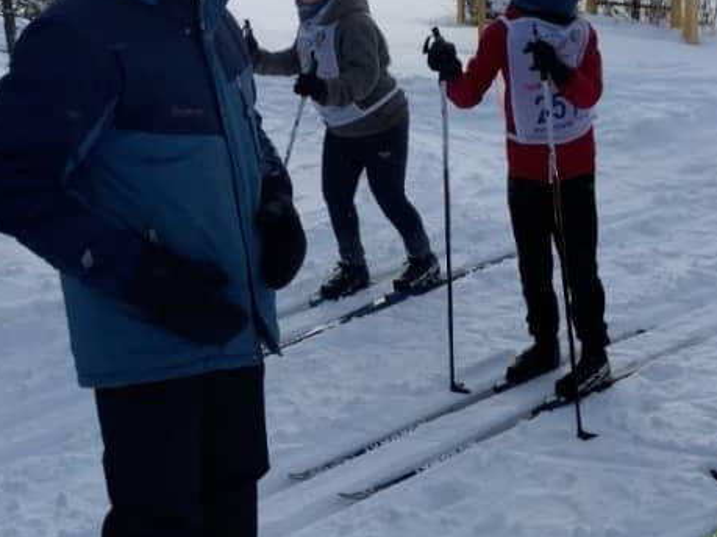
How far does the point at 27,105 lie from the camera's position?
94.3 inches

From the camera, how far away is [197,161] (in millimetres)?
2644

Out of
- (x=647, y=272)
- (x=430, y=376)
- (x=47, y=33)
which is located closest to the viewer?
(x=47, y=33)

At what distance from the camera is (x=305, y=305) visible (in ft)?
19.3

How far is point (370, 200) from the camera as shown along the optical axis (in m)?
7.66

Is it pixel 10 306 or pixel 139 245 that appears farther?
pixel 10 306

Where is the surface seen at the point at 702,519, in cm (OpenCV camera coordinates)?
(111, 81, 363)

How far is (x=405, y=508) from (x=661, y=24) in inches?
488

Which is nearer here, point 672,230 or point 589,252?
point 589,252

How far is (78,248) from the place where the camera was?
2.42 m

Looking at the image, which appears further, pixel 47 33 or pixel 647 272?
pixel 647 272

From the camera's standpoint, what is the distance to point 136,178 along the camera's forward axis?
8.49 feet

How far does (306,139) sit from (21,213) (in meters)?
6.86

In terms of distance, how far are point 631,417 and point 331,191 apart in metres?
2.17

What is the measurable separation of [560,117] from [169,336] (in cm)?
229

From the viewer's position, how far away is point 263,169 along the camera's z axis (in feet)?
9.72

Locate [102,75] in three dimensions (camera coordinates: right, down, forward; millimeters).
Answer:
(-521, -399, 2466)

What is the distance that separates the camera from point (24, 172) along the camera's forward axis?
7.92 feet

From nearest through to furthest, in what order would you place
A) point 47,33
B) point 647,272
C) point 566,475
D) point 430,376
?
point 47,33 < point 566,475 < point 430,376 < point 647,272

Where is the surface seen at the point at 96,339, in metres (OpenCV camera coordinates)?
(-0.57, 0.16, 2.62)

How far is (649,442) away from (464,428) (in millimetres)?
705

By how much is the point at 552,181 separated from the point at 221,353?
2.08 metres

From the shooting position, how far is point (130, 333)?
2623 millimetres
